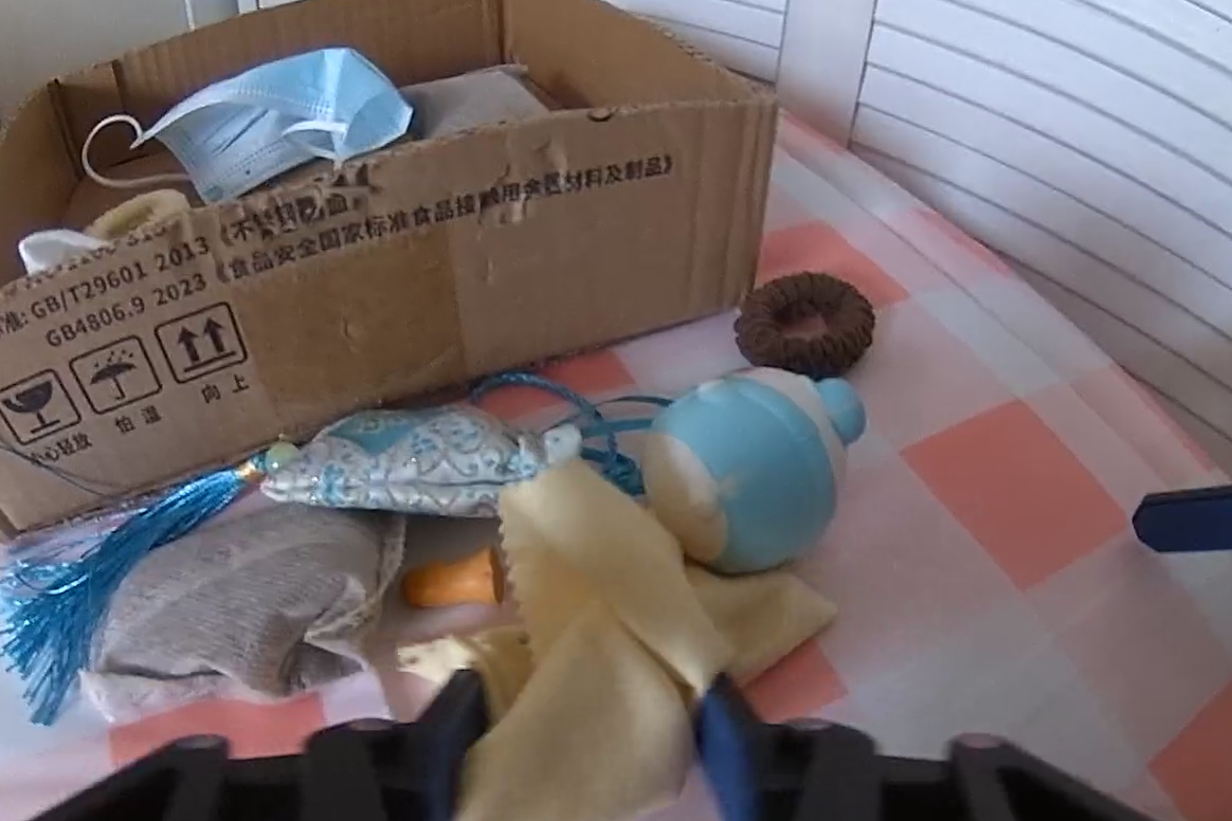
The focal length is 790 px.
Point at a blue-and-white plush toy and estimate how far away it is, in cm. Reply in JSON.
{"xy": [738, 480], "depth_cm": 16.0}
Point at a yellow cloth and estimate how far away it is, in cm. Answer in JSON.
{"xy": [601, 638], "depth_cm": 13.8}
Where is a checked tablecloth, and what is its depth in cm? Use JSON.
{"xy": [1004, 480], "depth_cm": 20.7}
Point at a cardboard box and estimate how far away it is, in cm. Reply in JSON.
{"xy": [412, 299], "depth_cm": 19.5}
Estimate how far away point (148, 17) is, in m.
0.712
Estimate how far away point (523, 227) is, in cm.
19.4
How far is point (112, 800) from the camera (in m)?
0.074
